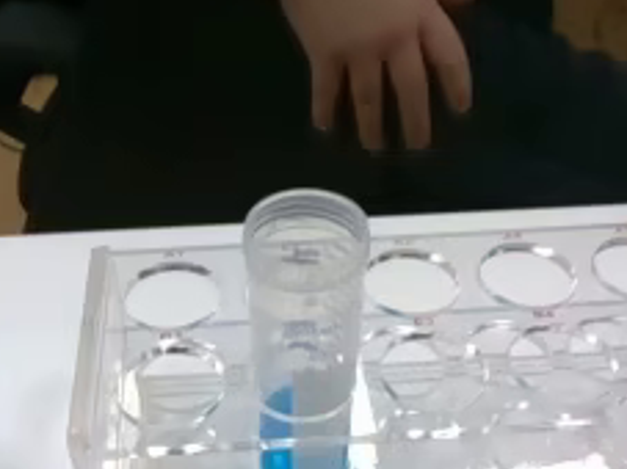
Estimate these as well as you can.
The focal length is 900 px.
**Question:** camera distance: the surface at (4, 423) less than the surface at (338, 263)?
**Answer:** no

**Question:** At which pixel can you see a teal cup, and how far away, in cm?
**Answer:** I don't see the teal cup anywhere in the frame.

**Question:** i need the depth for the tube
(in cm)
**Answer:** 22.5 centimetres

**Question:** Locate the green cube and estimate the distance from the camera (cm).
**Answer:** This image doesn't seem to have a green cube in it.

